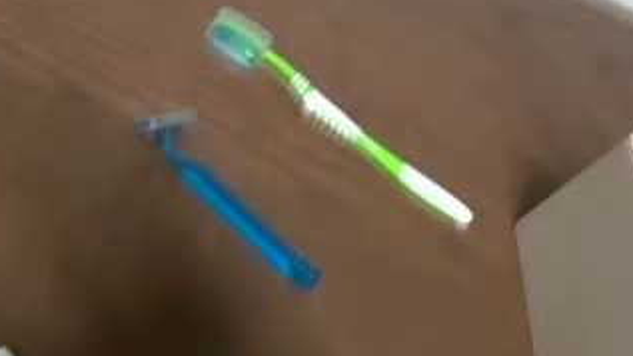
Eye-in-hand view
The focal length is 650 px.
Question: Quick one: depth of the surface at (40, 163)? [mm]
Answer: Approx. 295 mm

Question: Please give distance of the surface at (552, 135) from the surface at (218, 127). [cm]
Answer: Approx. 24.9 cm

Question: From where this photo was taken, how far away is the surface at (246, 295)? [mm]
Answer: Approx. 300 mm

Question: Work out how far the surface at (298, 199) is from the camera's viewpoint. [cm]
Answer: Approx. 34.6 cm

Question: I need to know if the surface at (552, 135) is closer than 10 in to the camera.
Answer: No

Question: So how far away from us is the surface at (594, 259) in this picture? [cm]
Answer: Approx. 32.9 cm

